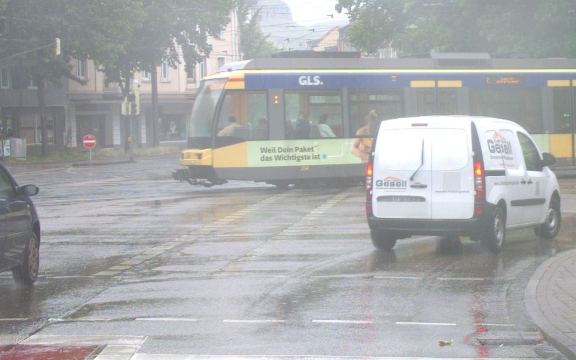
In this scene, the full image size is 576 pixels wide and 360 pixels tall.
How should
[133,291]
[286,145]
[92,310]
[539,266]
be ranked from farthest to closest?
[286,145]
[539,266]
[133,291]
[92,310]

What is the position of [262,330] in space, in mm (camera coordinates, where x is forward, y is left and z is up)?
(12638, 209, -1198)

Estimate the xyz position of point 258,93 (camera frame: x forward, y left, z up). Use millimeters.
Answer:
(41532, 786, 2272)

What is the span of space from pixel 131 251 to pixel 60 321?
728 cm

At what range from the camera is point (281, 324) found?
12845 millimetres

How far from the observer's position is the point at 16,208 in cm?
1473

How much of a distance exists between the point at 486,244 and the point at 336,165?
19.6 m

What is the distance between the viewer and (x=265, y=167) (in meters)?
39.0

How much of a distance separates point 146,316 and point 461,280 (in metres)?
4.80

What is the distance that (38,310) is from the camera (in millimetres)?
13206

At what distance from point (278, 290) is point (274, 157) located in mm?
23460

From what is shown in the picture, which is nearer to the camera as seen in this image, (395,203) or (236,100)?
(395,203)

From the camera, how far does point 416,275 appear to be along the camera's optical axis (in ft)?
66.0

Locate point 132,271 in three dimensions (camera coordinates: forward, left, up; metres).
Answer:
(17.58, 1.74, -1.02)

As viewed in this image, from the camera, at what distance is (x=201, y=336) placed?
12292 millimetres

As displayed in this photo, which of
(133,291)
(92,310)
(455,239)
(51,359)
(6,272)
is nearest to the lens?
(51,359)

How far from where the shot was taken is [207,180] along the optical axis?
3950 cm

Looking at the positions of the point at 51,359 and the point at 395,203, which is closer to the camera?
the point at 51,359

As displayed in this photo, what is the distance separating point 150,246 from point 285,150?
17904 millimetres

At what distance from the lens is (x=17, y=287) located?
1314 centimetres

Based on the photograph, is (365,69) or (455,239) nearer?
(455,239)

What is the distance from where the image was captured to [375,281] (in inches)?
805

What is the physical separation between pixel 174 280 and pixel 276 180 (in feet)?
78.0
